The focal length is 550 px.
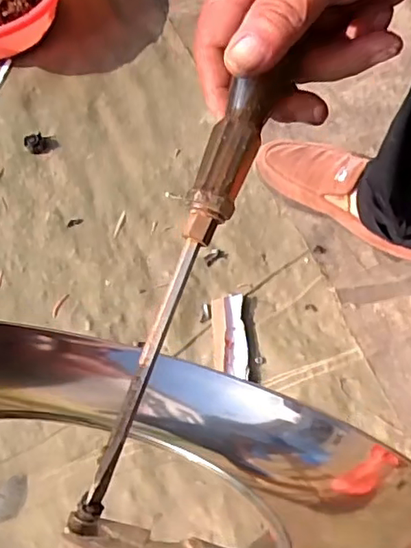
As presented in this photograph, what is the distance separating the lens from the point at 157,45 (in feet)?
2.768

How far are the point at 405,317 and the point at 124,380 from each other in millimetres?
497

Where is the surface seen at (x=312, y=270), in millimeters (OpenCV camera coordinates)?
(135, -5, 715)

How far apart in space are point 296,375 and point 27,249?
0.382 meters

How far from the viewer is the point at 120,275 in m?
0.703

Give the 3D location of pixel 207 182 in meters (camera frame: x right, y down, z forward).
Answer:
(0.001, -0.040, 0.240)

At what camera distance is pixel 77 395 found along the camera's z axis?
0.297 metres

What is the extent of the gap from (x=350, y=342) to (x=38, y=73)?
605 millimetres

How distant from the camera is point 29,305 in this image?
676mm

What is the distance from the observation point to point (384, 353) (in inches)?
27.20

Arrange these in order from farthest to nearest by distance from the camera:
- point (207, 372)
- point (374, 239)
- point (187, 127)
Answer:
point (187, 127) > point (374, 239) > point (207, 372)

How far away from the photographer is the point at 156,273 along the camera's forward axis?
713mm

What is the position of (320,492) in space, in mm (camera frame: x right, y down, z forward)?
(43, 82, 220)

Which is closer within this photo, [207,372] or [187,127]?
[207,372]

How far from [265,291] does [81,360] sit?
16.81 inches

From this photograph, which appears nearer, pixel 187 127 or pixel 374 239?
pixel 374 239

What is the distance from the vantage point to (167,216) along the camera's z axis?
734 mm

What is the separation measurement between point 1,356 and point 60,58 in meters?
0.678

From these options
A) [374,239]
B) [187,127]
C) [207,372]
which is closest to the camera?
[207,372]

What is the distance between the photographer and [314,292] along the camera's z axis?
2.335ft

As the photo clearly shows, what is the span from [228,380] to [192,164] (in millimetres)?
496

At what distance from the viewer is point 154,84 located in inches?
32.50
